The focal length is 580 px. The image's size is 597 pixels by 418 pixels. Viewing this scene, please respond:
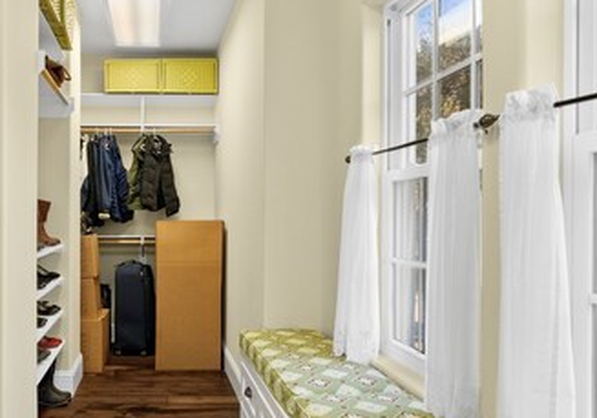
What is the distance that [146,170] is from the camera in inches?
190

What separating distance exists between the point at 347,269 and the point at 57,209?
2.05 m

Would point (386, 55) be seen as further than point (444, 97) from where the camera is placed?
Yes

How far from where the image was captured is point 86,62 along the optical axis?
4.92 metres

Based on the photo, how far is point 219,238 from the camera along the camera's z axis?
4281mm

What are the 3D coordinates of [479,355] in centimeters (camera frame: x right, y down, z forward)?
(46, 39, 162)

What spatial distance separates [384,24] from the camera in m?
2.53

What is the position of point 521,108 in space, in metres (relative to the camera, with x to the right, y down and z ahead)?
(0.47, -0.22, 1.39)

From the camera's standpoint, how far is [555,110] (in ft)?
4.50

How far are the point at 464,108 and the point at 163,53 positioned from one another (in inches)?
139

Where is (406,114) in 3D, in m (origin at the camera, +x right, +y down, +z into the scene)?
(0.41, -0.37, 2.42)

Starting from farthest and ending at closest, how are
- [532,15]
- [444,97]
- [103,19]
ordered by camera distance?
[103,19], [444,97], [532,15]

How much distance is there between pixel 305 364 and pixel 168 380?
1994 millimetres

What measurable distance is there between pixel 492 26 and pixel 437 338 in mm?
830

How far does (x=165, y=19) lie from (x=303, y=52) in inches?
60.1

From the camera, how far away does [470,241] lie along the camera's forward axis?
165 cm

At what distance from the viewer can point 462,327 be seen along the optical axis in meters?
1.64

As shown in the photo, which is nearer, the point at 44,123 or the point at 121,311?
the point at 44,123

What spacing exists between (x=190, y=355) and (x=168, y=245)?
2.76ft

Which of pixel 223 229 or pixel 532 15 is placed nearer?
pixel 532 15

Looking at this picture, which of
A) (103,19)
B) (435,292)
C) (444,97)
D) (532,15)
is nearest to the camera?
(532,15)

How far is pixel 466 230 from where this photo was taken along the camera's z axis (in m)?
1.66

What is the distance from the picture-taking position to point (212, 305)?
4.30m
